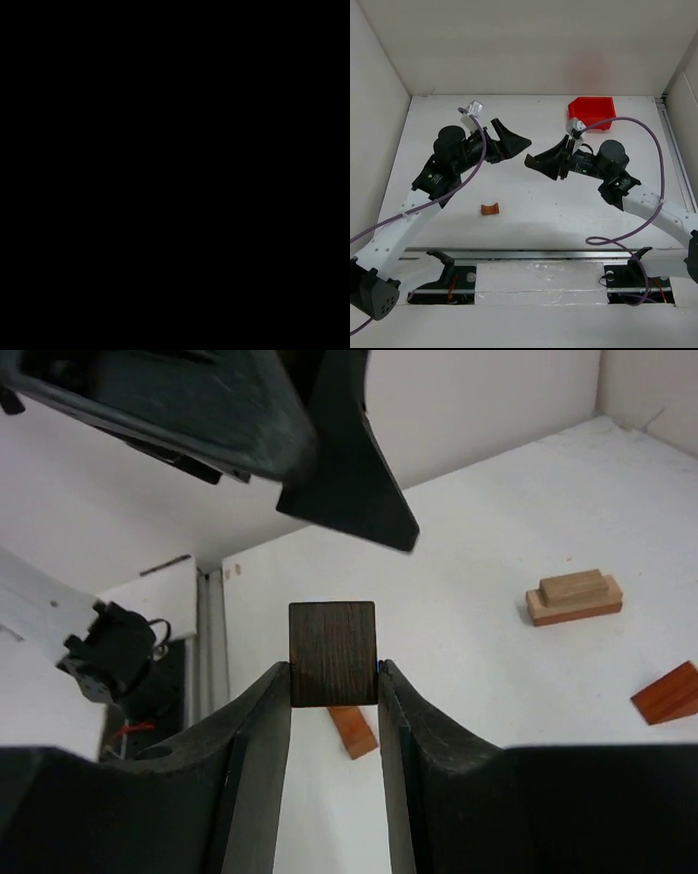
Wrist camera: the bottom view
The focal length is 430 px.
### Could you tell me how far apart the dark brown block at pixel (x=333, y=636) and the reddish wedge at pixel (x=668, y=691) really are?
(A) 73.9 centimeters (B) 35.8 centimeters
(B) 35.8 centimeters

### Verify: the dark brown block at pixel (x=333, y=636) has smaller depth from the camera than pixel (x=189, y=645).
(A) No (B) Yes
(B) Yes

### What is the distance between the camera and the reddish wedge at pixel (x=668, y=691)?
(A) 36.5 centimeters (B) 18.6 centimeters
(A) 36.5 centimeters

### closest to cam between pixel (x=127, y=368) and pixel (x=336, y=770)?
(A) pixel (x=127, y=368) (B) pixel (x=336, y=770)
(A) pixel (x=127, y=368)

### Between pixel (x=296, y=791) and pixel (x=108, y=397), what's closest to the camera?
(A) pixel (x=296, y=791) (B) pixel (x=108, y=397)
(B) pixel (x=108, y=397)

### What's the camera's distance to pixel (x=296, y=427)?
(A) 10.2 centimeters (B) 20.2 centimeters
(A) 10.2 centimeters

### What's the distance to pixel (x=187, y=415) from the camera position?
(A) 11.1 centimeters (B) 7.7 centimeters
(A) 11.1 centimeters

